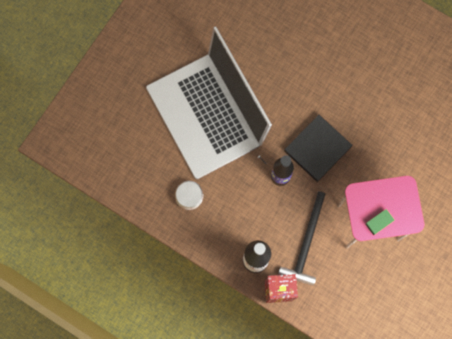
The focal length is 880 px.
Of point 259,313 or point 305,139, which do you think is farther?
point 259,313

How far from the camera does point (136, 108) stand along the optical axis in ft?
9.05

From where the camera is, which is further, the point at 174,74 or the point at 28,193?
the point at 28,193

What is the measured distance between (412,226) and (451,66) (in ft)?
2.14

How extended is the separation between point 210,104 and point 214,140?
0.391 ft

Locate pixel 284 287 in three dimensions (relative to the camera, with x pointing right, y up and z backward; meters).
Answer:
(0.165, -0.331, -2.457)

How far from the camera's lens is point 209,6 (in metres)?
2.83

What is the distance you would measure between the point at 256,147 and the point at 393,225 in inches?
20.93

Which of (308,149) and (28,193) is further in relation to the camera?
(28,193)

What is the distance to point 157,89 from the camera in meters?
2.76

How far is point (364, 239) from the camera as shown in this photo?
240.3 centimetres

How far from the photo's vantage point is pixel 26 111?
3.56m

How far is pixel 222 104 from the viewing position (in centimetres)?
275.1

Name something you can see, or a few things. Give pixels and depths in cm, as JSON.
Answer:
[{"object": "bottle", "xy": [256, 256], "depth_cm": 242.7}, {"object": "block", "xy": [380, 222], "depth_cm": 238.5}]

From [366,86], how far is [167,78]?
630 mm

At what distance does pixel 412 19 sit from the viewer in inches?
111.32

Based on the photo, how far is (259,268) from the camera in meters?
2.51

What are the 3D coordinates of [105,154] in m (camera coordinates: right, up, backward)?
(-0.374, 0.047, -2.729)
